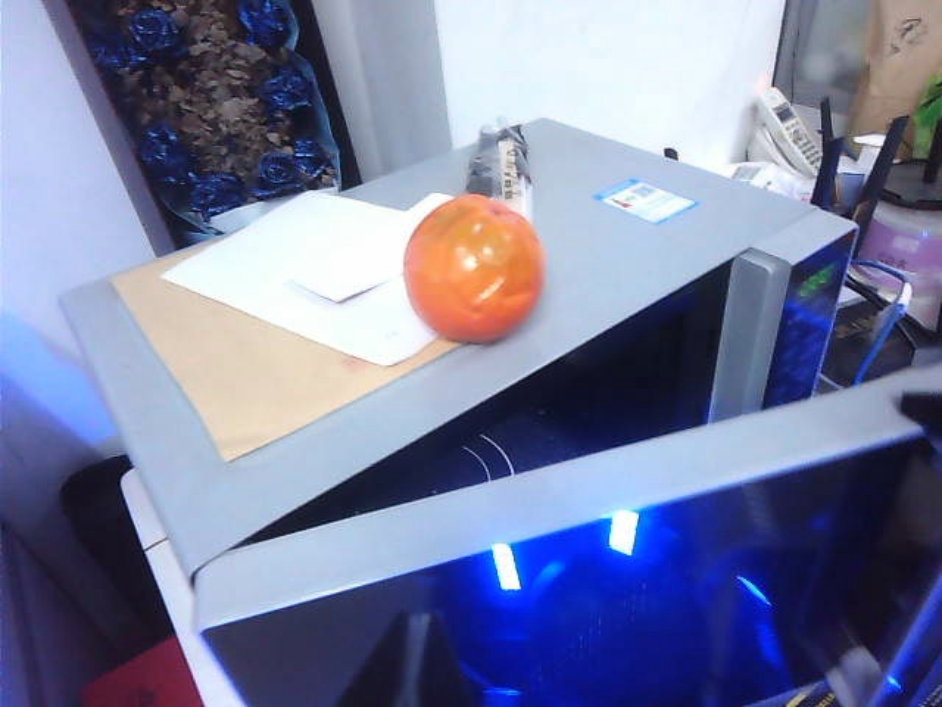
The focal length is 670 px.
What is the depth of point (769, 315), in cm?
44.3
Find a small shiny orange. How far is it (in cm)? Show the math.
Position in the image: (476, 268)
Endpoints: (473, 193), (473, 342)
Span in pixels = 342 - 193 = 149 px
Actual span: about 8.0 cm
Depth = focal length * actual span / span in pixels = 670 * 8.0 / 149 = 36.0 cm
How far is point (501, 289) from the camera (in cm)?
34.1
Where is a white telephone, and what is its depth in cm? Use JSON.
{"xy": [780, 131], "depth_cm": 101.8}
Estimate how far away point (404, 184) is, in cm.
55.1
